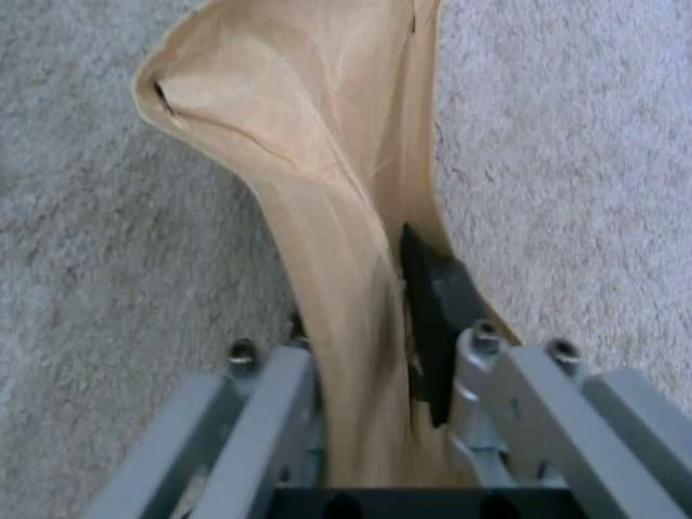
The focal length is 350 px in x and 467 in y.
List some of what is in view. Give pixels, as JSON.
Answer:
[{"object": "bag", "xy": [316, 166]}]

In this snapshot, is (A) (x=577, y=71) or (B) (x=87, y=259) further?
(A) (x=577, y=71)

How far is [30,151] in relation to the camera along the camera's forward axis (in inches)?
4.83

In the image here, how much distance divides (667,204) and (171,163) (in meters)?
0.269

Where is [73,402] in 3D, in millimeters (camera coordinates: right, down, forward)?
(-91, 37, 115)

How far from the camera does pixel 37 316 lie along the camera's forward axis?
0.116m

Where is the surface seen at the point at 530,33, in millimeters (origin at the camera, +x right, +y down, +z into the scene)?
(106, -96, 206)

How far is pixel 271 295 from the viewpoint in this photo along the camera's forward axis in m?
0.135

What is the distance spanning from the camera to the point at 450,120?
183mm

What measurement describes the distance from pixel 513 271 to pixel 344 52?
0.116 meters

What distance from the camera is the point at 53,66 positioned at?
128 millimetres

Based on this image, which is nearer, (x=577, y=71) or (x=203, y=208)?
(x=203, y=208)

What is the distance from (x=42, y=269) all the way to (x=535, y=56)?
24.5cm

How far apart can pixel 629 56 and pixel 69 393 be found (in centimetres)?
31.6

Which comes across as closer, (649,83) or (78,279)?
(78,279)

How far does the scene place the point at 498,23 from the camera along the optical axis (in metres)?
0.201

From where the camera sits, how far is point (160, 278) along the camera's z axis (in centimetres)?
12.6

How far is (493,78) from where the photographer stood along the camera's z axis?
0.194 metres
